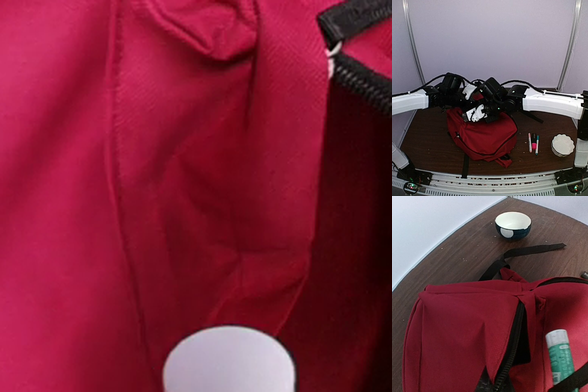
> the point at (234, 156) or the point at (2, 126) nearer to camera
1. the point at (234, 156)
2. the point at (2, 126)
2
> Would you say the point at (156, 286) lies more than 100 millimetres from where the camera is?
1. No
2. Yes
2
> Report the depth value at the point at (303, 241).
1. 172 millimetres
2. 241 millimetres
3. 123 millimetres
1
